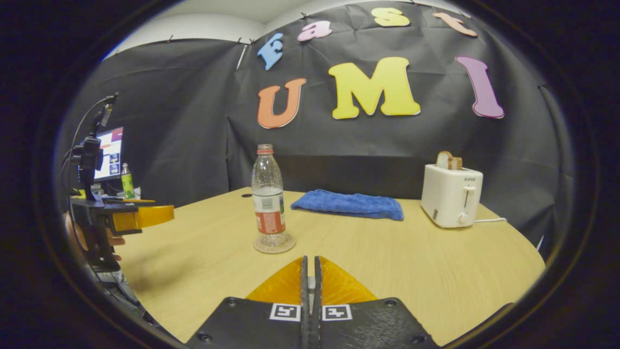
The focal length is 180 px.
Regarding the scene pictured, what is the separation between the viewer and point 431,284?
0.16m

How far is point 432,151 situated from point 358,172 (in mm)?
308

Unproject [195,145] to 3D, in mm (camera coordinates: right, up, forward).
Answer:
(-711, 215, 886)

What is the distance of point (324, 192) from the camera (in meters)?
0.69

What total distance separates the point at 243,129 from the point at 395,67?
897 millimetres

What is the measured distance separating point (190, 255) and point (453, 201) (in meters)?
0.61

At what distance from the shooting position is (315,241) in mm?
346

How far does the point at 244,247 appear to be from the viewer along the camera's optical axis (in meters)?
0.31

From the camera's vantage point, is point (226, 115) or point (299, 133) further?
point (226, 115)

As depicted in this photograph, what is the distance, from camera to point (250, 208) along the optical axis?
0.58 metres

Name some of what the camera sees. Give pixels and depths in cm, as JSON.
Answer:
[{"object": "bench", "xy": [426, 271], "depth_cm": 19.4}, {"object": "coaster", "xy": [274, 245], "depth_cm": 32.0}, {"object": "bottle", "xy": [268, 197], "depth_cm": 29.9}]

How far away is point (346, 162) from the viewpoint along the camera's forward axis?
68.8 centimetres

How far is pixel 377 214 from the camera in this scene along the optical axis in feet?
1.52

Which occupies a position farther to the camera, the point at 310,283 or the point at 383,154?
the point at 383,154

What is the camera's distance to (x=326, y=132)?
28.59 inches

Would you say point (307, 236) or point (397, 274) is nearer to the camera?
point (397, 274)

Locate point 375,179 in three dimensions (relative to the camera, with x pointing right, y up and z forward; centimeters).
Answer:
(25.3, -2.2, 63.9)

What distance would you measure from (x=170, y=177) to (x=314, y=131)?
86.2 centimetres
